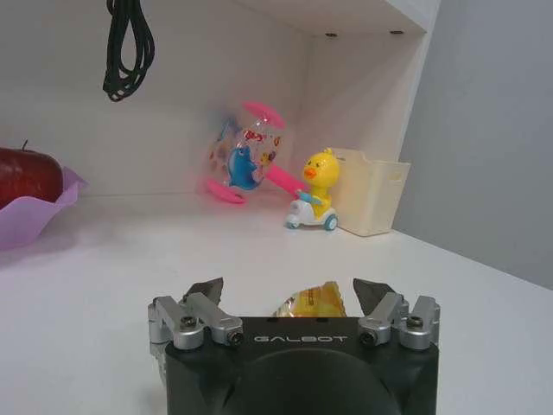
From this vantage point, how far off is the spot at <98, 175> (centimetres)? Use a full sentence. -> In this image, the depth of the spot at <98, 175> is roughly 51.5 centimeters.
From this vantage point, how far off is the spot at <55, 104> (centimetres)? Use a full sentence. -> In this image, the depth of the spot at <55, 104> is roughly 45.2 centimeters.
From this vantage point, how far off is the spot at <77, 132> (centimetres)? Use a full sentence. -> In this image, the depth of the spot at <77, 132> is roughly 48.0 centimeters.
